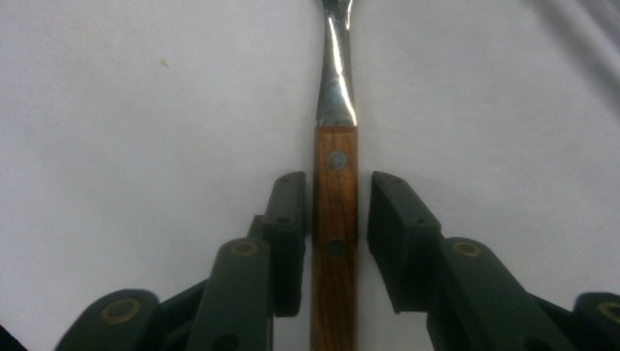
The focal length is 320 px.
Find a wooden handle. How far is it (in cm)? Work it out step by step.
Location: (334, 214)
Edge pixels: (313, 238), (355, 238)
Apparent size = 355 - 313 = 42 px
Real size ≈ 1.1 cm
Depth = focal length × real size / apparent size = 320 × 1.1 / 42 = 8.4 cm
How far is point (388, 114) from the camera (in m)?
0.108
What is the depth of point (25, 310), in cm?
11.7
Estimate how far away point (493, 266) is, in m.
0.061
